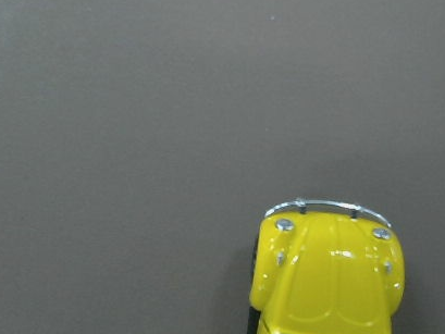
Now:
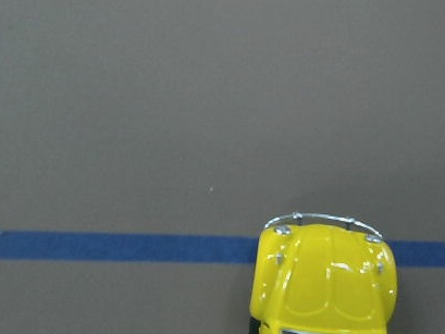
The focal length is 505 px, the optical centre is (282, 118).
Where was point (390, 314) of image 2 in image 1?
moved
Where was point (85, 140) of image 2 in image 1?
[84, 323]
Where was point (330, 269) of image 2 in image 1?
moved
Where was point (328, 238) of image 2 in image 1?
moved
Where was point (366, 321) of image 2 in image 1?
moved
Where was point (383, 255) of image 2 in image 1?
moved
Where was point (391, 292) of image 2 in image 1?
moved
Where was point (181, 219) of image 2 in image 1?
out of view
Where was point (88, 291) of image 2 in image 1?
out of view
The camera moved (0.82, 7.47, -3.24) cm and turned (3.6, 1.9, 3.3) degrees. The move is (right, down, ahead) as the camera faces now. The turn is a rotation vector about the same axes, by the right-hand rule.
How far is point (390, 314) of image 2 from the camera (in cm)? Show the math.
Match in image 1: it moved, so can't triangulate
Estimated depth: about 15.1 cm
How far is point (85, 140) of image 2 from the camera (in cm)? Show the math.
Match in image 1: (84, 323)
Lens distortion: small
With the camera's turn undone = (84, 323) rotated by (-3.6, -1.9, -3.3) degrees = (72, 376)
Disparity in y = 376 - 140 = 236 px
Pixels from centre = 376 - 118 = 258 px
Depth = (focal length * move down - pixels from centre * move ahead) / disparity = (505 * 7.47 - 258 * (-3.24)) / 236 = (3772.35 - (-835.92)) / 236 = 4608.27 / 236 = 19.5 cm
